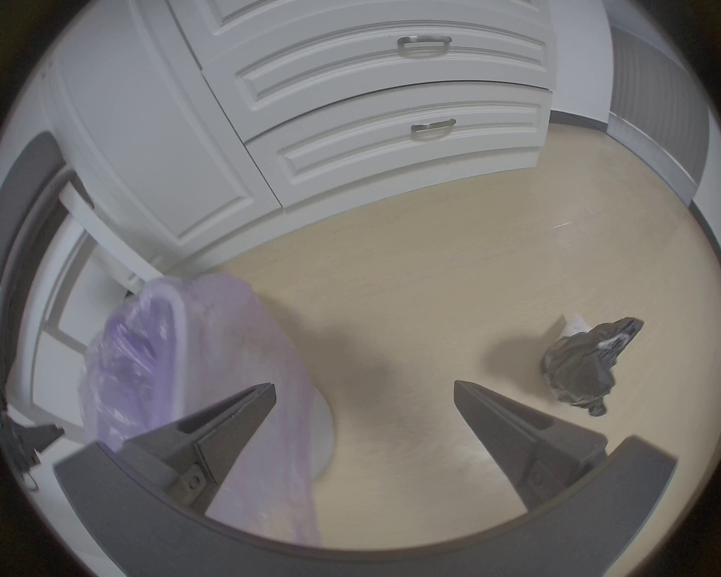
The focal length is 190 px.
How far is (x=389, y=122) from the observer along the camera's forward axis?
330mm

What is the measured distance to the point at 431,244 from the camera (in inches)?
14.85

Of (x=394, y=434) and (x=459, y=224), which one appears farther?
(x=459, y=224)

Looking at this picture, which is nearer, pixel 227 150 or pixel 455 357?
pixel 455 357

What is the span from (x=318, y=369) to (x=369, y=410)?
105 mm

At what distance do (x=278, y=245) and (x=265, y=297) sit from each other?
0.170 meters

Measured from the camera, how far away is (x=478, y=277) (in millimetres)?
312

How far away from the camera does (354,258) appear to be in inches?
16.15

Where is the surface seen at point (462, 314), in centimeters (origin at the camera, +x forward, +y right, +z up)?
(28.8, 16.3, -4.1)

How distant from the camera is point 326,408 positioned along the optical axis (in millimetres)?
254

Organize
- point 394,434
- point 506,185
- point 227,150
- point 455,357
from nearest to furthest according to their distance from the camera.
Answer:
point 394,434
point 455,357
point 227,150
point 506,185

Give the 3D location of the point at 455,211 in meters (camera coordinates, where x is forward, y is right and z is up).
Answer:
(0.411, 0.222, 0.182)

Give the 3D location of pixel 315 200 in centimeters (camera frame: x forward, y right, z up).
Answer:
(46.7, -11.6, 22.6)

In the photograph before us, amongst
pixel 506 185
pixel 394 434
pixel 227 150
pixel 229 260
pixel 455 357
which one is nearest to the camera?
pixel 394 434

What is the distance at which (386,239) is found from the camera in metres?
0.416

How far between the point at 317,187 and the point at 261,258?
248 millimetres

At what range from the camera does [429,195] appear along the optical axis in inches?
18.27

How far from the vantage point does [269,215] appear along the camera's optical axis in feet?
1.546

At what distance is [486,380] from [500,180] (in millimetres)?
533

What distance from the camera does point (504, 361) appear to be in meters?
0.232

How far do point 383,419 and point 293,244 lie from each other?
0.449 metres

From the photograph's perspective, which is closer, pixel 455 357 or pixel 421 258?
pixel 455 357

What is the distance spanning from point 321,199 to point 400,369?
0.431 m
